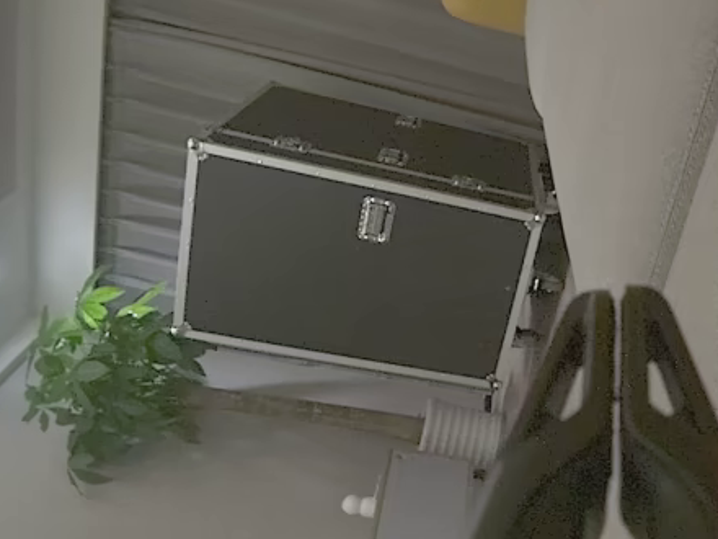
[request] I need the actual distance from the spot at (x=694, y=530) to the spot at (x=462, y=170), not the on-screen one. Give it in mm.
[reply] About 2976 millimeters.
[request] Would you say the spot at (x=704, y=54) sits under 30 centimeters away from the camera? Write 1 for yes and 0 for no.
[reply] 0
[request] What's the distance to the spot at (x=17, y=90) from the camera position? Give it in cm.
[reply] About 393.4 centimeters.
